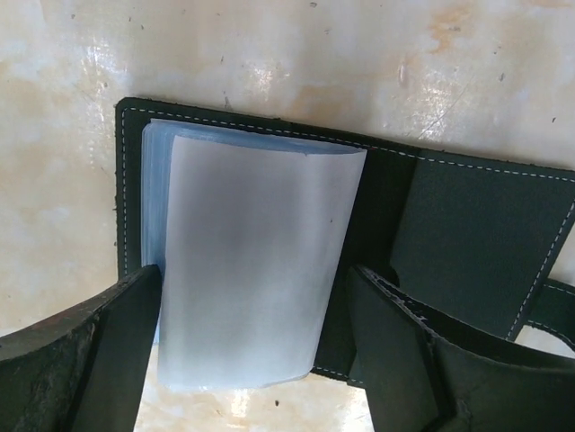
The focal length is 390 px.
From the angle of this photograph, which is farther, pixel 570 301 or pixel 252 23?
pixel 570 301

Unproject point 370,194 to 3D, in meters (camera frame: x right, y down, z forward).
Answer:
(0.028, -0.007, 0.136)

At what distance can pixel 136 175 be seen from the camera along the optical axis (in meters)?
0.136

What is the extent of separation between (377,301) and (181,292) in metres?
0.063

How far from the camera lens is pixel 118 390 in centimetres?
9.9

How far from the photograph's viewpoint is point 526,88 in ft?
0.412

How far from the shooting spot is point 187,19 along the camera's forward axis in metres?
0.120

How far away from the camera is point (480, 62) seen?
123mm

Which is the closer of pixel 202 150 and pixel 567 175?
pixel 202 150

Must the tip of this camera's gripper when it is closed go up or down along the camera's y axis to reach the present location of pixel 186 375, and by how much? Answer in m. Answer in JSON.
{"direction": "down", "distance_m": 0.037}

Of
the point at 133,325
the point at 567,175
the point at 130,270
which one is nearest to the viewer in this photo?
the point at 133,325

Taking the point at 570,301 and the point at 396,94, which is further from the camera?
the point at 570,301

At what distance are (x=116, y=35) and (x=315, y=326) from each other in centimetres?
12.2

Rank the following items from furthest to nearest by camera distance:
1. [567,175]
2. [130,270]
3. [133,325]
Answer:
[130,270] > [567,175] > [133,325]

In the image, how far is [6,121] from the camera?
0.134 m

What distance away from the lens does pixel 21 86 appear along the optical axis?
0.423 ft

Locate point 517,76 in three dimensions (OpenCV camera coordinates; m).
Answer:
(0.071, -0.043, 0.124)

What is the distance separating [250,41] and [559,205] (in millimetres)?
116

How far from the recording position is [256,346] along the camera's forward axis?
5.50 inches

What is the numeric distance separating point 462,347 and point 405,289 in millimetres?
74

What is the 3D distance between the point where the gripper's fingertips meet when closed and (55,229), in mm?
82

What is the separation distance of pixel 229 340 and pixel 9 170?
0.346 feet

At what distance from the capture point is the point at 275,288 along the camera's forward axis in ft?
0.434

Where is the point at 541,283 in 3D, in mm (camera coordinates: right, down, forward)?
(92, 25, 145)

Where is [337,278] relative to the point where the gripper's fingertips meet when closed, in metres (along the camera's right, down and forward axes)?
(0.032, 0.002, 0.001)

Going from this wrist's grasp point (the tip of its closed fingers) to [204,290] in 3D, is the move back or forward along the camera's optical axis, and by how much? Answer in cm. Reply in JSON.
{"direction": "back", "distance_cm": 2.0}
